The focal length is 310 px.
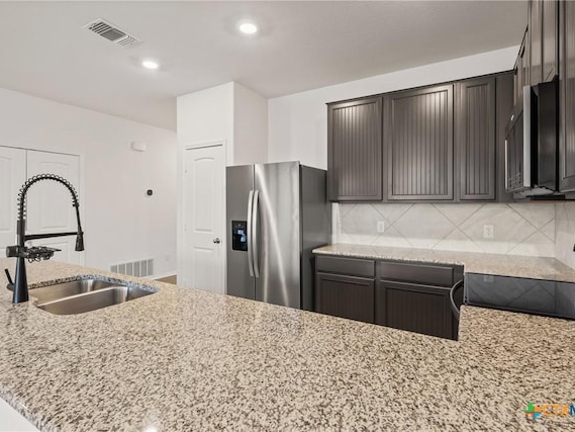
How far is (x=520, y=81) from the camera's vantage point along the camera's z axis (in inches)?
76.0

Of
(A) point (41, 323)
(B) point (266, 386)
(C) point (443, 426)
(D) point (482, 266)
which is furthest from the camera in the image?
(D) point (482, 266)

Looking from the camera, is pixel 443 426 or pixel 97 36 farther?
pixel 97 36

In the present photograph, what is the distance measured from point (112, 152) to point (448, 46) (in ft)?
15.4

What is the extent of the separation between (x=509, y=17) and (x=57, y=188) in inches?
209

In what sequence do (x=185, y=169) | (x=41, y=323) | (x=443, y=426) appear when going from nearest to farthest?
(x=443, y=426) → (x=41, y=323) → (x=185, y=169)

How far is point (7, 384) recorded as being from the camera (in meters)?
0.72

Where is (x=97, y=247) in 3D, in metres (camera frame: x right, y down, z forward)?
(-2.82, 0.46, 4.67)

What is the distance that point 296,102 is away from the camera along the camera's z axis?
394cm

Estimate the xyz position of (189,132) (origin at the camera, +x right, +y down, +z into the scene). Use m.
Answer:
(-1.23, -1.05, 3.94)

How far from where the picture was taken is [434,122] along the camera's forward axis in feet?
9.11

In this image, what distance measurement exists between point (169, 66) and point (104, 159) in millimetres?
2368

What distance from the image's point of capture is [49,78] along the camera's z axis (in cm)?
345

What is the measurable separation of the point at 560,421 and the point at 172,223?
236 inches

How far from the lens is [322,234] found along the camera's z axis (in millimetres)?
3378

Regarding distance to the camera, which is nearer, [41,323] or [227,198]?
[41,323]

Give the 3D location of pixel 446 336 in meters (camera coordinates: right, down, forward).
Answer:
(1.25, 0.95, 2.48)

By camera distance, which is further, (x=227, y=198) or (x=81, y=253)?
(x=81, y=253)

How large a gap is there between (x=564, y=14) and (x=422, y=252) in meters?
2.13

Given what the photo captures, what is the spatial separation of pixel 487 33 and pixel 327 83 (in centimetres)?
158

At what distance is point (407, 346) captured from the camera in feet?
2.81

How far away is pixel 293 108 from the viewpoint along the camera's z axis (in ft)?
13.0

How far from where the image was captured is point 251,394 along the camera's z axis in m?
0.65
